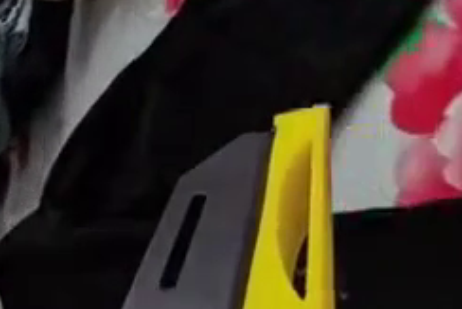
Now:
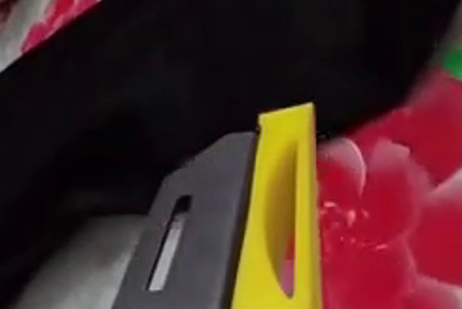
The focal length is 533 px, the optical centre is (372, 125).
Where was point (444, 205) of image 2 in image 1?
out of view
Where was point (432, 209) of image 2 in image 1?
out of view
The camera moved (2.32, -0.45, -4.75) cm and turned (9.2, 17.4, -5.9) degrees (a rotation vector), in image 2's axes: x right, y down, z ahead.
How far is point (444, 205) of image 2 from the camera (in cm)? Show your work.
Same point in image 1: out of view, so can't triangulate
Depth ≈ 29.6 cm
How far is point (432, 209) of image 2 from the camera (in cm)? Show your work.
Same point in image 1: out of view, so can't triangulate
Depth ≈ 29.7 cm
